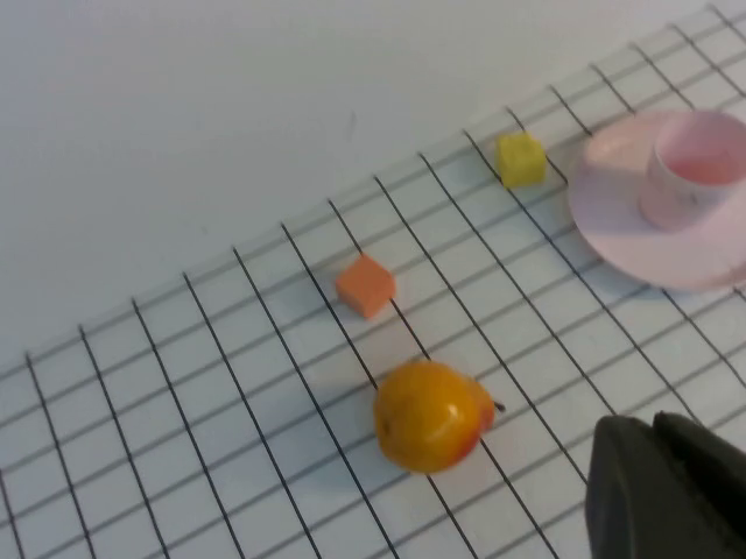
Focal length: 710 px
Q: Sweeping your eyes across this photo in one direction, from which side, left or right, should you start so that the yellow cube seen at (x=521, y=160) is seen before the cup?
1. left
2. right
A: 1.
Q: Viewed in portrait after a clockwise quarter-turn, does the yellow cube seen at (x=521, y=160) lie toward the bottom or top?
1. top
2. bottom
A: 2.
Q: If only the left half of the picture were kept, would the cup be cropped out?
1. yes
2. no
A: 1.
